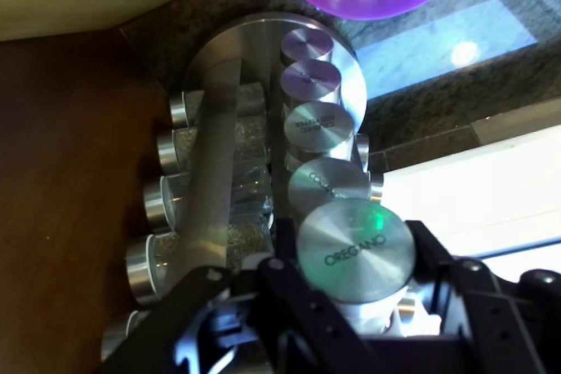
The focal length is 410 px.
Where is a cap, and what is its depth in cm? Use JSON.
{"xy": [307, 43], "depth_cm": 33.5}
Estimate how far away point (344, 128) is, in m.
0.251
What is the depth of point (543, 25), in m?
0.390
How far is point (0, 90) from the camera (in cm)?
25.2
